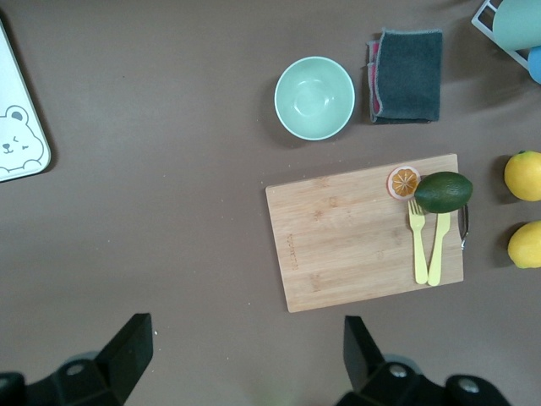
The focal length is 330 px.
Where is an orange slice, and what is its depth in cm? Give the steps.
Pixel: (402, 181)
Endpoints: (395, 198), (409, 165)
Apparent size = √((409 - 395)² + (198 - 165)²) = 36 px
True size ≈ 5.9 cm
Depth = focal length × true size / apparent size = 330 × 5.9 / 36 = 54.1 cm
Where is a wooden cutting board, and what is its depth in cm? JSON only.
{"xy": [344, 240], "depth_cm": 57.5}
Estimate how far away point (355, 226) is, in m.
0.570
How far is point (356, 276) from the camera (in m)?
0.592
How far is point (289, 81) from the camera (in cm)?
50.1
